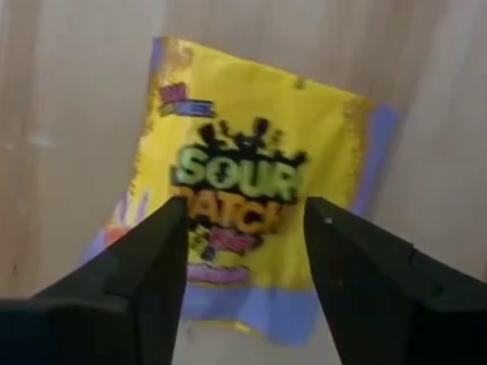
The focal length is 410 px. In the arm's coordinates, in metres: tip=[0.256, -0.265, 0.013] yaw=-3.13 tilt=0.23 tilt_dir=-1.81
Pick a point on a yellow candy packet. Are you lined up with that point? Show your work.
Yellow candy packet: pixel (261, 139)
Where the gripper would land: (246, 210)
Offset right in the picture: about 0.004 m
Offset up in the picture: about 0.020 m
Picture right, in the arm's axes = (cos(yaw), sin(yaw)) = (cos(-3.13), sin(-3.13)) = (-1.000, -0.012)
Picture up, in the arm's axes = (-sin(yaw), cos(yaw)) = (0.012, -1.000)
Move = offset right * picture right + offset up * picture up = 0.004 * (-1.000, -0.012) + 0.020 * (0.012, -1.000) = (-0.004, -0.020) m
Target = tip + move = (0.256, -0.265) + (-0.004, -0.020) = (0.252, -0.285) m
Length of the move = sqrt((-0.004)^2 + (-0.020)^2) = 0.02040 m
Lined up (within 0.02 m)? 0.02040 >= 0.02, so no
